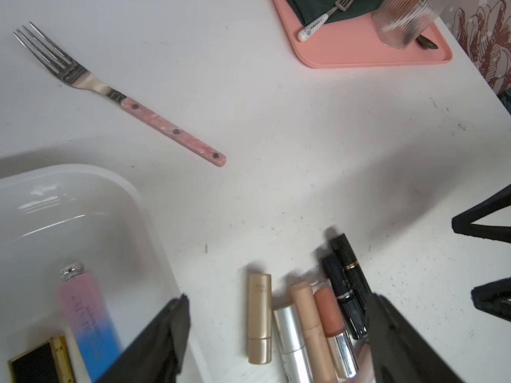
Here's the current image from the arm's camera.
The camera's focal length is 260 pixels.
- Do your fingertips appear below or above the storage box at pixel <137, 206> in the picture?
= below
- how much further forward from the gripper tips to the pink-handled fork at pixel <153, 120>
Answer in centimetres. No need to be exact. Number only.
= 19
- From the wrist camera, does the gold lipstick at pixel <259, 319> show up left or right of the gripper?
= left
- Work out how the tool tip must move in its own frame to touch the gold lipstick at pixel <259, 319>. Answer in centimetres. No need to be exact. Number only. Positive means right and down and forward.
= -2, 13, 8
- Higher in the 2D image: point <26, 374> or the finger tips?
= the finger tips
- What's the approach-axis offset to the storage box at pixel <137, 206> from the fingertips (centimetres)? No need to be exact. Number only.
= 8
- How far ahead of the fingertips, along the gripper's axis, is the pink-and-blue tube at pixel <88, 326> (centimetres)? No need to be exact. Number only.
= 5
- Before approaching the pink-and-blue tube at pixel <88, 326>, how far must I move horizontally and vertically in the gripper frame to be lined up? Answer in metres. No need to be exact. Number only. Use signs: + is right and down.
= -0.13, 0.09
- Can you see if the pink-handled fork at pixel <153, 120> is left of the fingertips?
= yep
